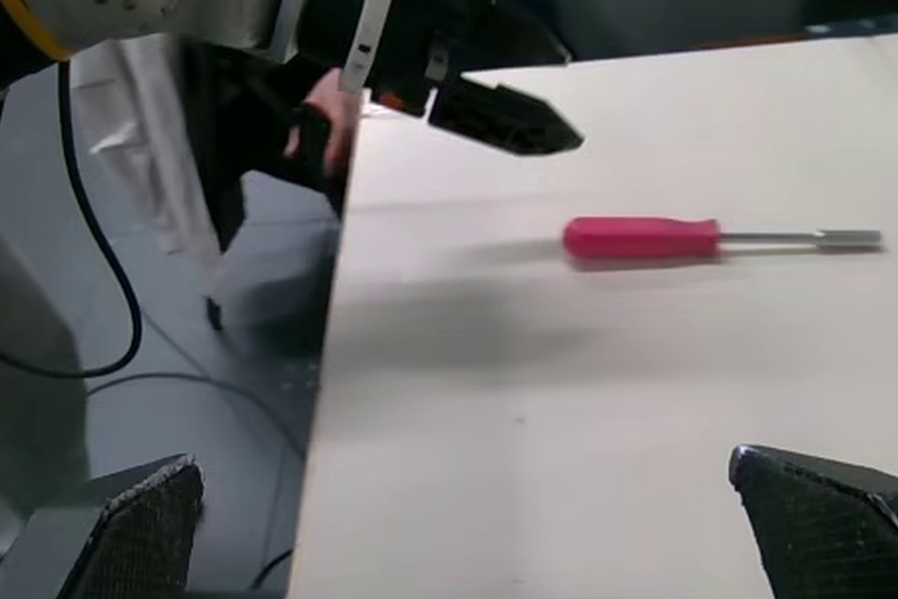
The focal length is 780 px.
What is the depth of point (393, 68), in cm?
35.5
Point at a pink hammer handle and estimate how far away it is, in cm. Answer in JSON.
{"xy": [594, 239], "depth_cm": 44.1}
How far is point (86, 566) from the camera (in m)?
0.068
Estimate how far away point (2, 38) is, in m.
0.319
